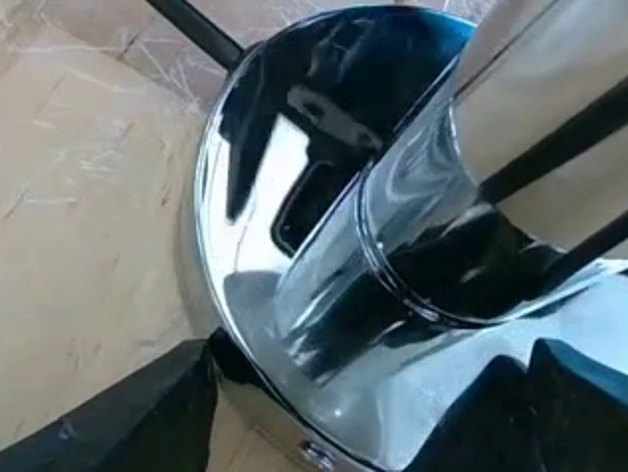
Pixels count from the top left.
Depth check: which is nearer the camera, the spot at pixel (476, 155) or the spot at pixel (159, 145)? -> the spot at pixel (476, 155)
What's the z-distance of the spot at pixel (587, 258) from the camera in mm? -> 76 mm
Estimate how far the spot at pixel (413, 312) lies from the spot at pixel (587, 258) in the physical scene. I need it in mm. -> 26 mm
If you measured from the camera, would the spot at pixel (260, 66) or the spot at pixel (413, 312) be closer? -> the spot at pixel (413, 312)
